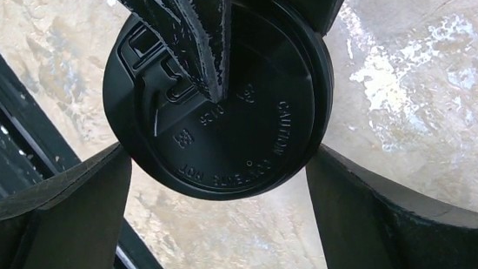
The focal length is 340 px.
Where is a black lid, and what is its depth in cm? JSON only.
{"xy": [234, 128], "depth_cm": 12.3}
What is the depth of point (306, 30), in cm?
11.2
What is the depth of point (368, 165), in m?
0.243
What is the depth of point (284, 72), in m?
0.114
